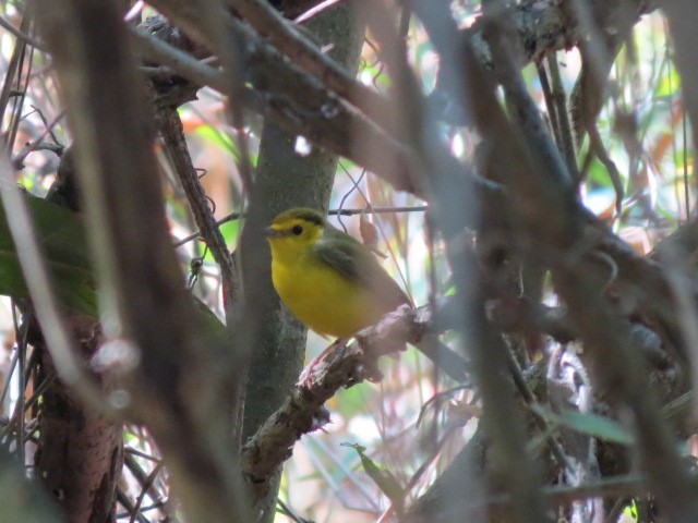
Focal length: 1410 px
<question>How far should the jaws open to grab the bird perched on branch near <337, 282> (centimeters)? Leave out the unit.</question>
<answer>4.8</answer>
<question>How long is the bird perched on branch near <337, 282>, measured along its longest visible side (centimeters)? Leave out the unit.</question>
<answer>12.0</answer>
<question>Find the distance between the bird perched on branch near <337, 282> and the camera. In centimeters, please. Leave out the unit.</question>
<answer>69.7</answer>
